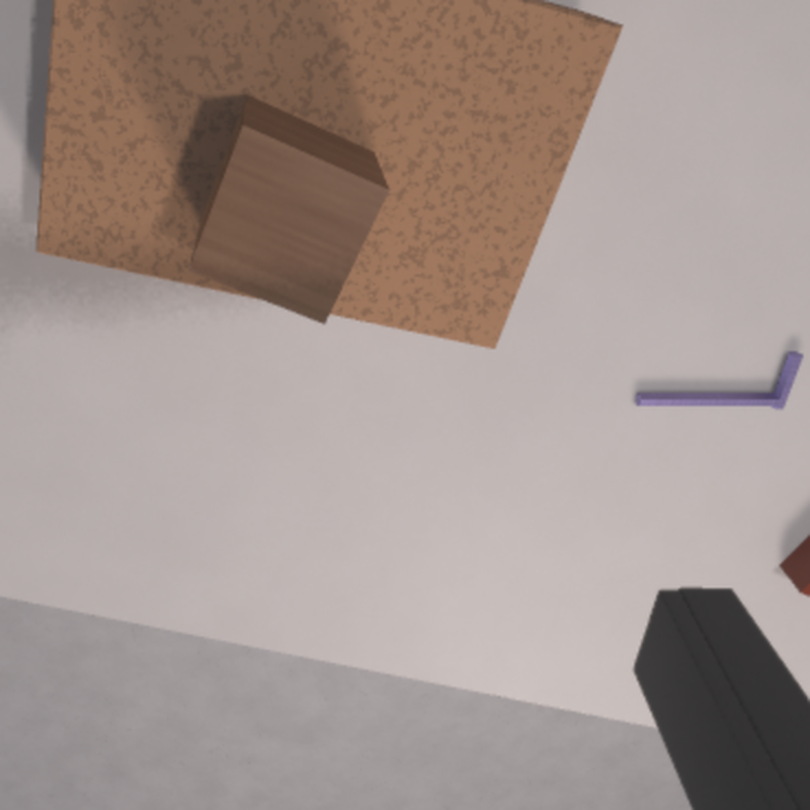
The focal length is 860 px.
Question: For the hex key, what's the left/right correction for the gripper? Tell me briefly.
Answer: About 151 millimeters right.

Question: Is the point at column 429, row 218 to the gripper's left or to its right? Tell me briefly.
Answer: Right, no doubt.

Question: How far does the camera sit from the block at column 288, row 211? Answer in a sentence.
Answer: The camera is 194 millimeters from the block at column 288, row 211.

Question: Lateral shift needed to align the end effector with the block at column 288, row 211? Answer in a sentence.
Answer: It's 3 millimeters left.

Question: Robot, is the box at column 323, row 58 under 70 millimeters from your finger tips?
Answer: No

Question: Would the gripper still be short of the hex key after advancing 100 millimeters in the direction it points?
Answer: Yes

